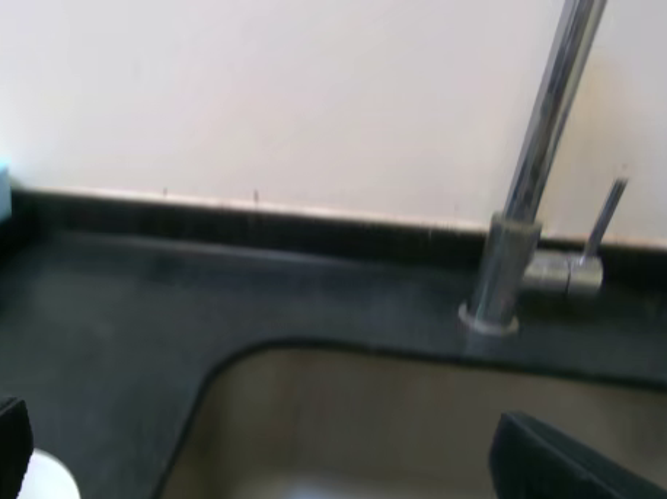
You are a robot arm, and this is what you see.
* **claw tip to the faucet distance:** 34.2 centimetres
